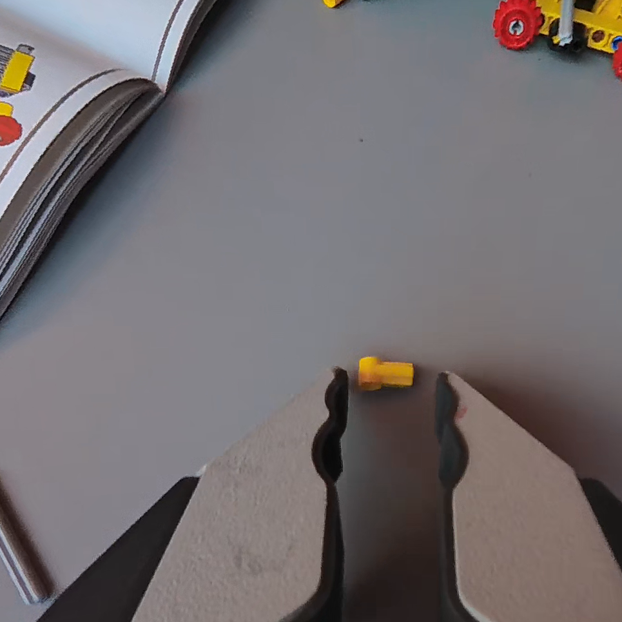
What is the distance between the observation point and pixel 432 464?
14.4cm

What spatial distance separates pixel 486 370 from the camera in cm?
15.8

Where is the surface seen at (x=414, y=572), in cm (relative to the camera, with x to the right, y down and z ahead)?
(2.9, 7.3, 13.0)

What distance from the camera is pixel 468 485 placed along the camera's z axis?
8.5cm

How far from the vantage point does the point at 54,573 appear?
135 mm

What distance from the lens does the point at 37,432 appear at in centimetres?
15.3

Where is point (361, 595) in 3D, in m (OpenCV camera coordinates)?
(0.014, 0.078, 0.128)

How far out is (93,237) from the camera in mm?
182

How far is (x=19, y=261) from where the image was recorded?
0.17 meters

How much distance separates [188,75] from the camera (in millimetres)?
213

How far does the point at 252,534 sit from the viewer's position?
7.9 cm
